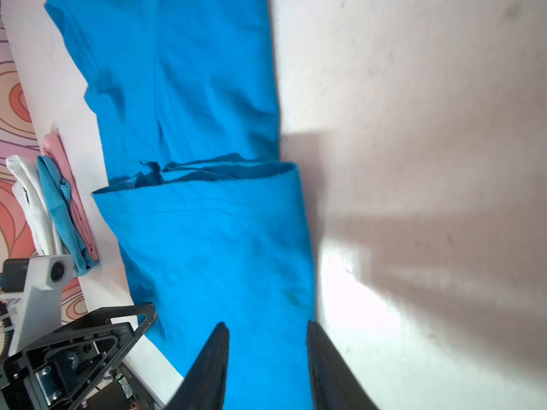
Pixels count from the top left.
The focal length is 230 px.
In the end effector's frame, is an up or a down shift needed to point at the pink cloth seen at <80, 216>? down
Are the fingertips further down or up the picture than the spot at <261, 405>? up
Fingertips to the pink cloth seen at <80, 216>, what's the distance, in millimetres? 444
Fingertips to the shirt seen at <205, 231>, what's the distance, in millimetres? 73
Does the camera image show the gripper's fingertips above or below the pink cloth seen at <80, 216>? below
